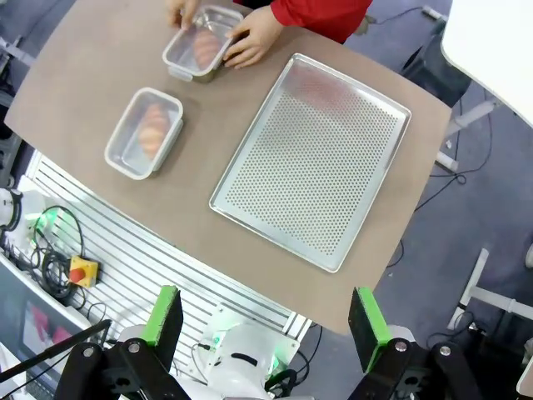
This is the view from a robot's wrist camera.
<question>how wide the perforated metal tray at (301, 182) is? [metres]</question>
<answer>approximately 0.307 m</answer>
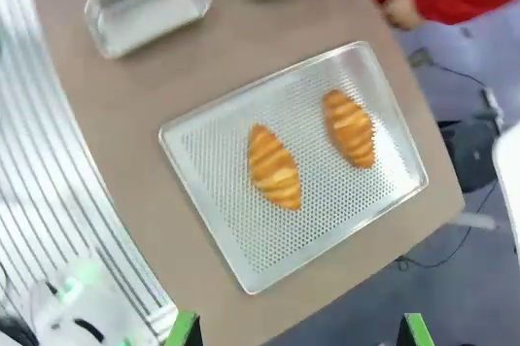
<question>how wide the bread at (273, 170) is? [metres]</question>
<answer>approximately 0.070 m</answer>
